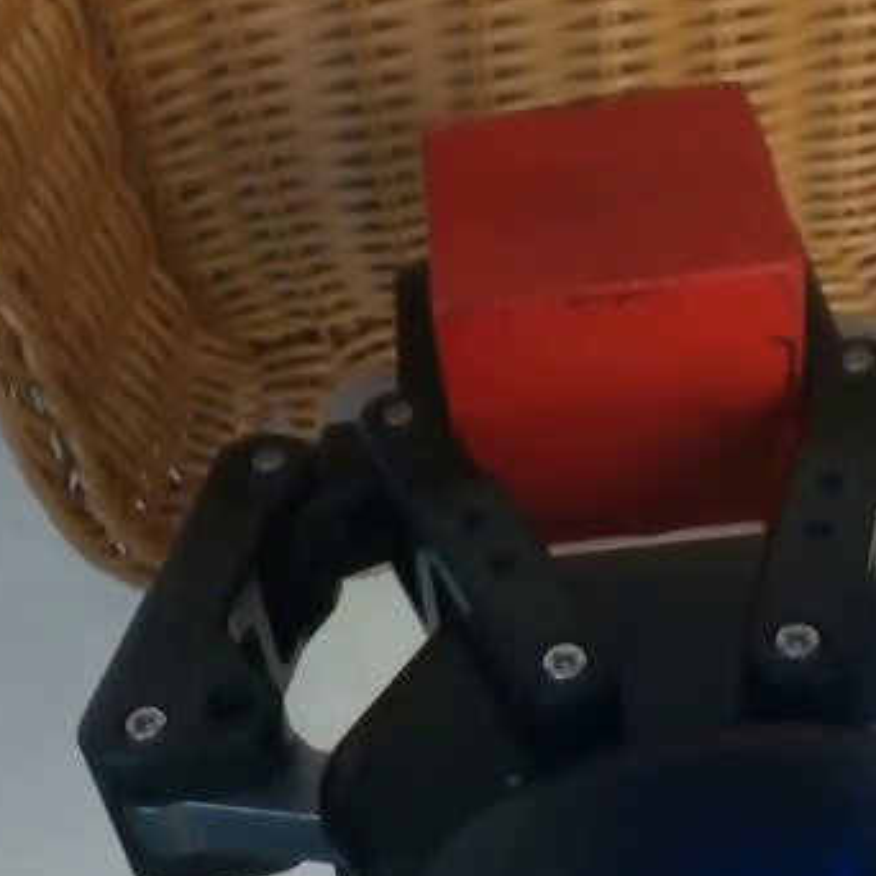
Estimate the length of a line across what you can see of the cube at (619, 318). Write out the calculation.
Physical span: about 4.1 cm
Edges: (437, 343), (808, 294)
Span in the image = sqrt((808 - 437)^2 + (343 - 294)^2) = 374 px
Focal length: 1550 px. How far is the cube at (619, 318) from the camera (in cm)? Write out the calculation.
Depth = focal length * physical span / span in the image = 1550 * 4.1 / 374 = 17.0 cm
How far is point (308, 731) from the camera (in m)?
0.467
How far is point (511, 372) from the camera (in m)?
0.175
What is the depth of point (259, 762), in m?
0.152
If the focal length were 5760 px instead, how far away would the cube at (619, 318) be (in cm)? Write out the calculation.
Depth = focal length * physical span / span in the image = 5760 * 4.1 / 374 = 63.1 cm
